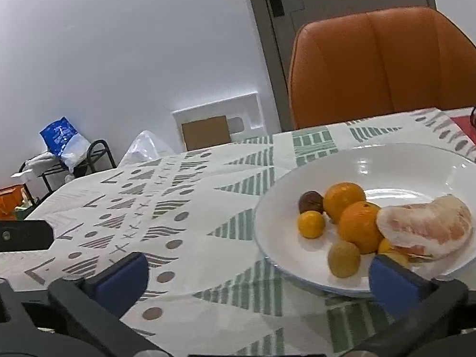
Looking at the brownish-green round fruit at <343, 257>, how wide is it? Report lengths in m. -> 0.024 m
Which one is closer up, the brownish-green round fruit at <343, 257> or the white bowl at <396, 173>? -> the brownish-green round fruit
